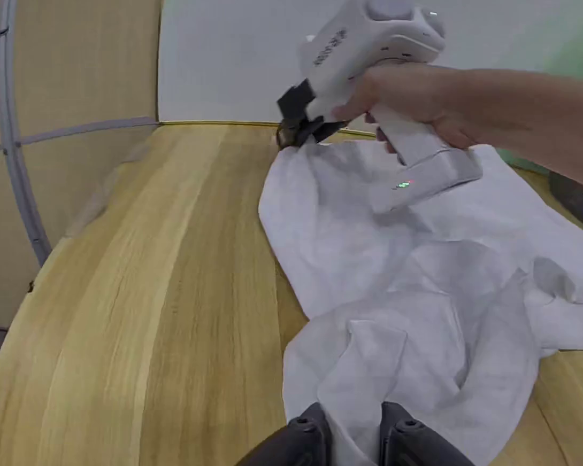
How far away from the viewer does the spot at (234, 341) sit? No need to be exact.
18 cm

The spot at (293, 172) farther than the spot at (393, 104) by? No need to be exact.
9 cm

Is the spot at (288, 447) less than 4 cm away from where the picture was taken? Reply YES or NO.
NO

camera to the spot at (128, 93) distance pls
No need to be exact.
49 cm

